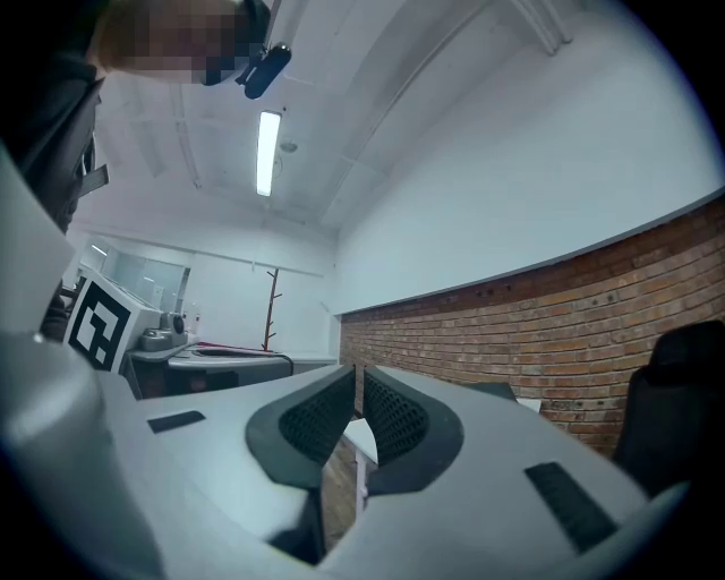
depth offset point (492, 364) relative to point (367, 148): -0.88m
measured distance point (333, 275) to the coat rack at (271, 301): 1.72m
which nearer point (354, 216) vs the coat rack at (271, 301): The coat rack at (271, 301)
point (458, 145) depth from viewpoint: 1.06m
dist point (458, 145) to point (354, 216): 1.95m
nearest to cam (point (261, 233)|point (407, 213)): Point (407, 213)
